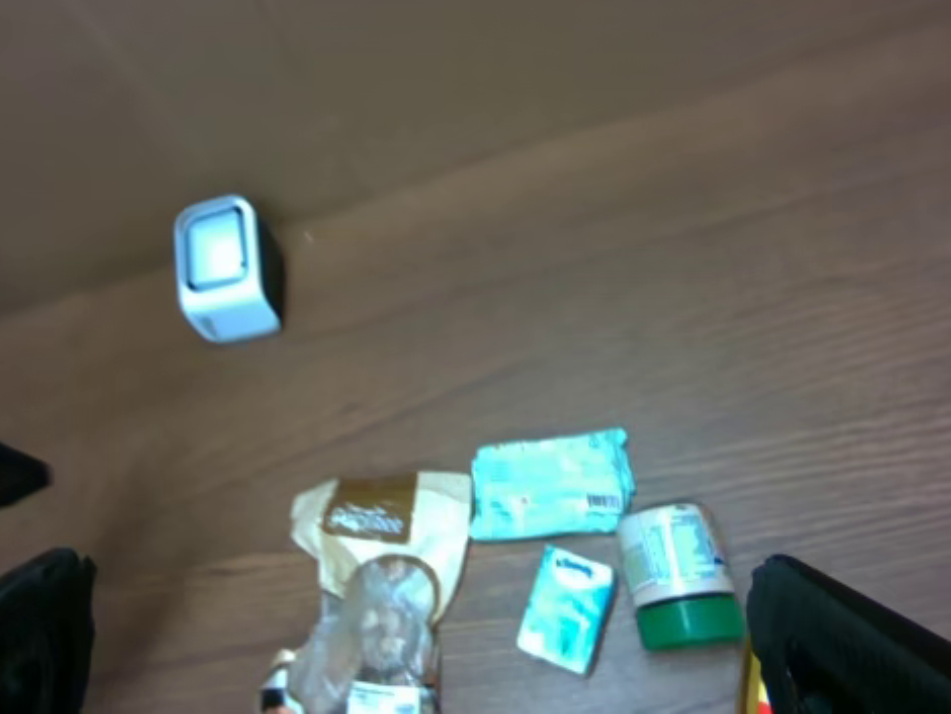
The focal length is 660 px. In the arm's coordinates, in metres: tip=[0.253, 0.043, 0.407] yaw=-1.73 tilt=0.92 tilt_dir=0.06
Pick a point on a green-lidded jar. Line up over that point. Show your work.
Green-lidded jar: at (674, 561)
Where the gripper would land: (601, 657)
Offset right in the picture ≈ 0.054 m
Offset up in the picture ≈ 0.054 m
Picture right, in the arm's axes = (cos(yaw), sin(yaw)) = (cos(-1.73), sin(-1.73)) = (-0.159, -0.987)
Picture up, in the arm's axes = (-sin(yaw), cos(yaw)) = (0.987, -0.159)
Move = offset right × picture right + offset up × picture up = 0.054 × (-0.159, -0.987) + 0.054 × (0.987, -0.159) = (0.045, -0.062) m
New position = tip + move = (0.253, 0.043) + (0.045, -0.062) = (0.298, -0.019) m
Length of the move = √(0.045² + (-0.062)²) = 0.077 m
Lined up before the move (within 0.02 m)? 0.077 ≥ 0.02, so no
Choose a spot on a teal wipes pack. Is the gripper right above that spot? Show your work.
Teal wipes pack: at (553, 482)
Where the gripper would land: (601, 657)
Offset right in the picture ≈ -0.023 m
Offset up in the picture ≈ 0.122 m
Picture right, in the arm's axes = (cos(yaw), sin(yaw)) = (cos(-1.73), sin(-1.73)) = (-0.159, -0.987)
Picture up, in the arm's axes = (-sin(yaw), cos(yaw)) = (0.987, -0.159)
Move = offset right × picture right + offset up × picture up = -0.023 × (-0.159, -0.987) + 0.122 × (0.987, -0.159) = (0.124, 0.003) m
New position = tip + move = (0.253, 0.043) + (0.124, 0.003) = (0.377, 0.046) m
Length of the move = √(0.124² + 0.003²) = 0.124 m
Lined up (within 0.02 m)? 0.124 ≥ 0.02, so no
